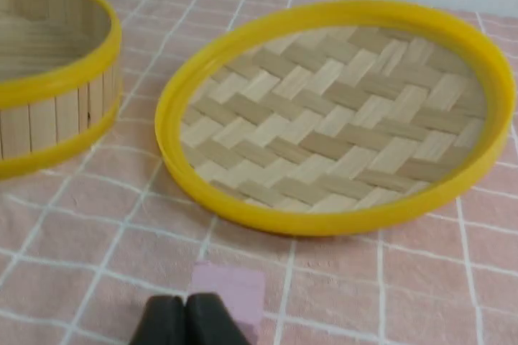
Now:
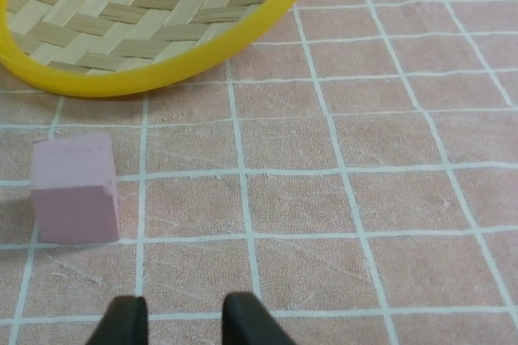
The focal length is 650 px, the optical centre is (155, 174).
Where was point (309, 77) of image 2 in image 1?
[461, 259]
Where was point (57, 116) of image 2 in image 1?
[209, 233]
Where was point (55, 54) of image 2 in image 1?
[218, 173]
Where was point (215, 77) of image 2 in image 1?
[367, 235]
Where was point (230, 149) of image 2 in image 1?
[373, 315]
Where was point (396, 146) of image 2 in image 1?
out of view
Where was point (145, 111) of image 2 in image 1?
[292, 251]
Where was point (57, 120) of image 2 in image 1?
[209, 238]
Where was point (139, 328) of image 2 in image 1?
on the gripper
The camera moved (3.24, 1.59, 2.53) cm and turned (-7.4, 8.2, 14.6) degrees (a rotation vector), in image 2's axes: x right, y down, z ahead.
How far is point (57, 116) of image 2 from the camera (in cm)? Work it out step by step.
In image 1: (209, 233)
Lens distortion: small
With the camera's turn undone = (209, 233) rotated by (7.4, -8.2, -14.6) degrees = (119, 146)
Disparity in x = 119 - 57 = 62 px
Pixels from centre = 119 - 155 = -36 px
Depth = (focal length · move right - pixels from centre · move ahead) / disparity = (650 · 3.24 - (-36) · 2.53) / 62 = (2106 - (-91.08)) / 62 = 2197.08 / 62 = 35.4 cm
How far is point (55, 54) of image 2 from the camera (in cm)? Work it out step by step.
In image 1: (218, 173)
Lens distortion: small
With the camera's turn undone = (218, 173) rotated by (7.4, -8.2, -14.6) degrees = (113, 85)
Disparity in x = 113 - 55 = 58 px
Pixels from centre = 113 - 155 = -42 px
Depth = (focal length · move right - pixels from centre · move ahead) / disparity = (650 · 3.24 - (-42) · 2.53) / 58 = (2106 - (-106.26)) / 58 = 2212.26 / 58 = 38.1 cm
